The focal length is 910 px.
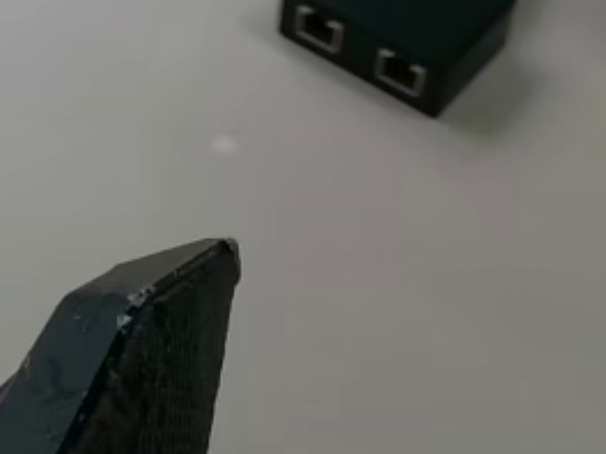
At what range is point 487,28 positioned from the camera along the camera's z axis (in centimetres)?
24.9

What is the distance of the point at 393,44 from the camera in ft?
0.788

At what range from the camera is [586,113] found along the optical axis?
0.249 m

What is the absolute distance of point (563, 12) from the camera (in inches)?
10.86

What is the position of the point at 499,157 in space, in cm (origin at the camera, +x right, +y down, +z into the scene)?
(5.2, -1.9, 23.6)

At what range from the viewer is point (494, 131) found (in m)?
0.242

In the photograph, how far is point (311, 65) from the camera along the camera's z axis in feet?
0.826

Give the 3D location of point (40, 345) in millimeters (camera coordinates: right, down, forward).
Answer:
(-20, 9, 73)

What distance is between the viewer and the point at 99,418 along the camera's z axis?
68 millimetres

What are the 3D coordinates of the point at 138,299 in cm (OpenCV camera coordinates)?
(-1.3, 0.6, 7.7)

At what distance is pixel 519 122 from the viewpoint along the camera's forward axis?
9.63 inches

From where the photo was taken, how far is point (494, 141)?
0.239 m
